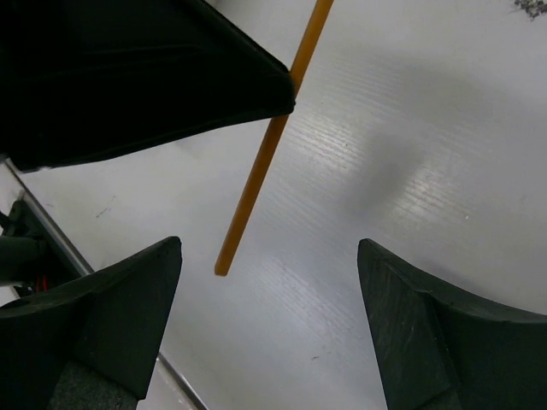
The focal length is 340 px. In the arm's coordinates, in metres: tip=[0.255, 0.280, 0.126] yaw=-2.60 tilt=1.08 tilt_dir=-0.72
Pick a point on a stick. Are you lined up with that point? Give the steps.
Stick: at (257, 178)
Going straight down, the gripper lands at: (350, 245)
Error right in the picture ≈ 0.003 m
Error up in the picture ≈ 0.027 m
Picture right, in the arm's axes = (cos(yaw), sin(yaw)) = (cos(-2.60), sin(-2.60)) = (-0.857, -0.516)
Picture up, in the arm's axes = (-sin(yaw), cos(yaw)) = (0.516, -0.857)
Move = error right × picture right + error up × picture up = 0.003 × (-0.857, -0.516) + 0.027 × (0.516, -0.857) = (0.011, -0.025) m
New position = tip + move = (0.255, 0.280) + (0.011, -0.025) = (0.266, 0.255) m
Length of the move = √(0.011² + (-0.025)²) = 0.027 m
Lined up (within 0.02 m)? 0.027 ≥ 0.02, so no
